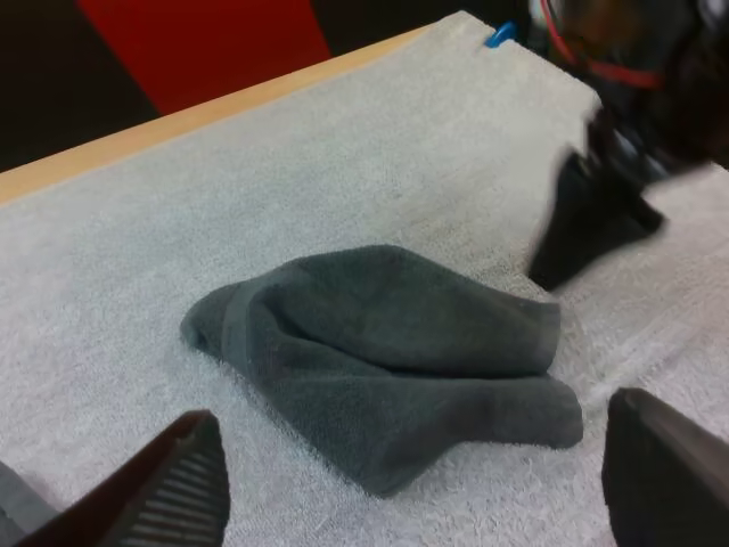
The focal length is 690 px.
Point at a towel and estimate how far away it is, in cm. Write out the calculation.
Pixel: (393, 359)
Opposite edges: (267, 398), (558, 319)
Apparent size = √((558 − 267)² + (398 − 319)²) = 302 px
True size ≈ 21.7 cm
Distance from the camera = focal length × true size ÷ apparent size = 690 × 21.7 ÷ 302 = 49.6 cm
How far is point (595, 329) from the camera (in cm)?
51.2
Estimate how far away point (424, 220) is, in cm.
57.7
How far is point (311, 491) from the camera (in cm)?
42.0
